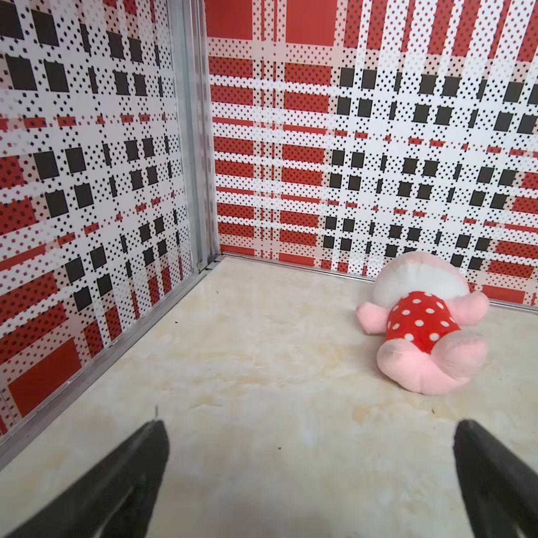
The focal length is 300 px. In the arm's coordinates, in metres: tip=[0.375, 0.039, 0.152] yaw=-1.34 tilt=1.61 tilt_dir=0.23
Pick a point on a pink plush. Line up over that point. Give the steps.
Pink plush: pixel (424, 301)
Where the gripper would land: below the image
Offset right in the image ≈ 0.133 m
Offset up in the image ≈ 0.211 m
Image right, in the arm's axes = (cos(yaw), sin(yaw)) = (cos(-1.34), sin(-1.34)) = (0.229, -0.973)
Image up, in the arm's axes = (-sin(yaw), cos(yaw)) = (0.973, 0.229)
Move = offset right * image right + offset up * image up = 0.133 * (0.229, -0.973) + 0.211 * (0.973, 0.229) = (0.236, -0.081) m
Goal = tip + move = (0.375, 0.039) + (0.236, -0.081) = (0.611, -0.042) m
Length of the move = sqrt(0.236^2 + (-0.081)^2) = 0.250 m
Lined up to begin with (within 0.02 m)? 0.250 >= 0.02, so no
